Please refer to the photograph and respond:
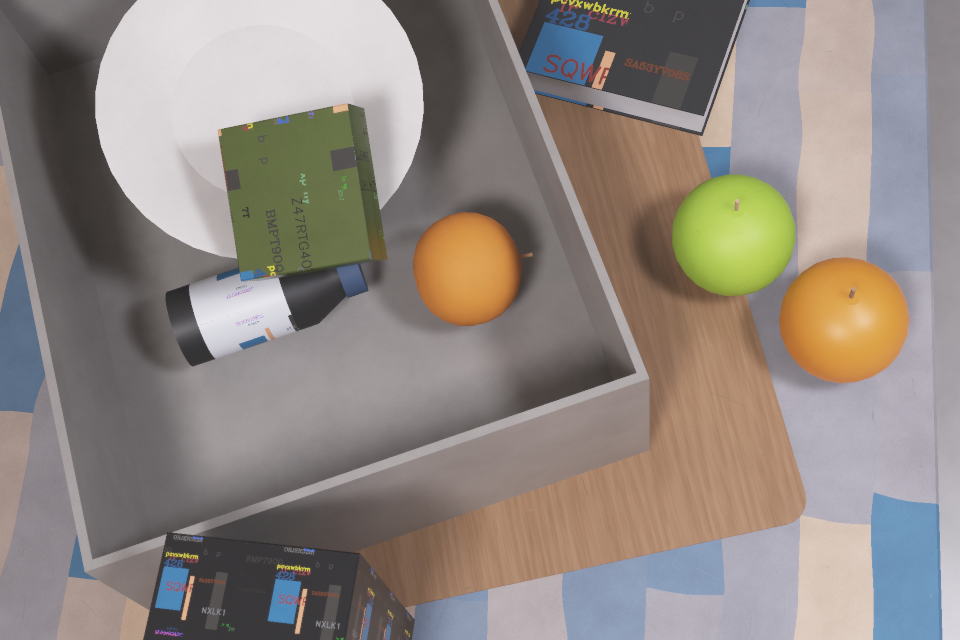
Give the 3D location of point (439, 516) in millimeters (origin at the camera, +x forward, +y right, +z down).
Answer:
(793, -23, 113)

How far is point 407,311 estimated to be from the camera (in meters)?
0.856

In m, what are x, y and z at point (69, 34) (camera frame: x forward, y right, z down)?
(0.928, -0.277, -0.192)

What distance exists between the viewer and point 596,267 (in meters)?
0.724

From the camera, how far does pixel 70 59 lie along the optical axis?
37.42 inches

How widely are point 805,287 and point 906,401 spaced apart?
0.097 m

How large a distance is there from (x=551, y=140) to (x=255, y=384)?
24.3 centimetres

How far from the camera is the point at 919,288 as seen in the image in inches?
32.61

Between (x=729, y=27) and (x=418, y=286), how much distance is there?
26.7 cm

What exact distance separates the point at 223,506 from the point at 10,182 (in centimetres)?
22.4

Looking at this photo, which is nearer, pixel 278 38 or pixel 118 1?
pixel 278 38

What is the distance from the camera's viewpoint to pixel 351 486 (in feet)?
2.300

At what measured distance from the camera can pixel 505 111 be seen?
0.904m

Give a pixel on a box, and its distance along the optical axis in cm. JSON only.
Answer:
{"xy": [302, 193], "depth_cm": 75.0}

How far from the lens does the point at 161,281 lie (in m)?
0.884

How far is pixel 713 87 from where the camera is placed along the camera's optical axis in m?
0.868

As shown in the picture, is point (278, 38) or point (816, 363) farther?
point (278, 38)

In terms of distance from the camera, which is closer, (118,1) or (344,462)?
(344,462)
